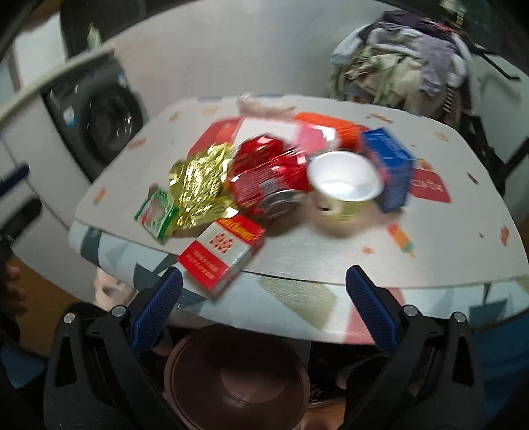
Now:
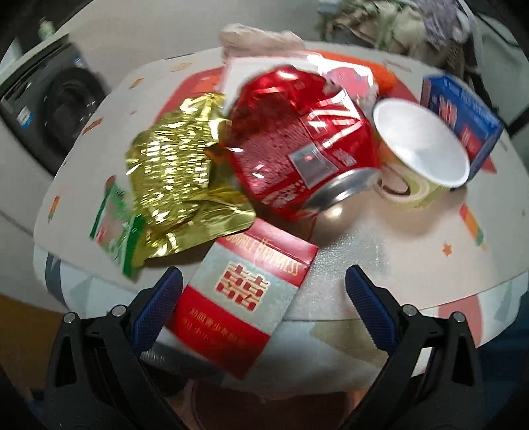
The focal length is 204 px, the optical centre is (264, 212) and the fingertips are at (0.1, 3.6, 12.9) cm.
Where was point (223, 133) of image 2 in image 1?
[229, 168]
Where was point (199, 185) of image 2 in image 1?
[212, 194]
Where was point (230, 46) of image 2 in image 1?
[243, 108]
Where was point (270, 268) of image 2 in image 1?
[237, 236]
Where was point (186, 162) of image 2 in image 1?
[207, 182]
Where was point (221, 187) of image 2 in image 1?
[224, 197]
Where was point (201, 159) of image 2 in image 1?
[215, 181]
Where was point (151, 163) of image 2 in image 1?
[187, 180]
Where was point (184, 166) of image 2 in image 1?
[205, 184]
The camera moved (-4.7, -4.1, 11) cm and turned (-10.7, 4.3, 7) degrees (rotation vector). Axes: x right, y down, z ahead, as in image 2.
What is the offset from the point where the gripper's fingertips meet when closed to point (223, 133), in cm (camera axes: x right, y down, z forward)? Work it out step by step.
In image 1: (229, 168)
Lens distortion: small
With the camera's turn undone = (229, 168) rotated by (10.7, -4.3, -7) degrees = (202, 131)
Parallax in x = 202 - 223 = -21 px
Pixels from centre = 202 - 264 = -62 px
Depth = (focal length * move right - pixels from centre * move ahead) / parallax = (204 * (-4.7) - (-62) * 11) / (-21) = (-958.8 - (-682)) / (-21) = -276.8 / (-21) = 13.2 cm
Right of the camera ~ -2.9 cm
Down from the camera ~ -5.4 cm
Offset = (right, down, depth) - fingertips = (-2.9, -5.4, 13.2) - (0.1, 3.6, 12.9) = (-3.0, -9.0, 0.3) cm
Between the fingers? no
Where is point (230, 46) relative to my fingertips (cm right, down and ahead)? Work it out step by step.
In image 1: (243, 108)
Lens distortion: too large to triangulate
Estimated depth ~ 18.1 cm
Right of the camera ~ -4.0 cm
Down from the camera ~ -19.7 cm
Offset = (right, down, depth) - fingertips = (-4.0, -19.7, 18.1) - (0.1, 3.6, 12.9) = (-4.1, -23.3, 5.2) cm
Between the fingers? no
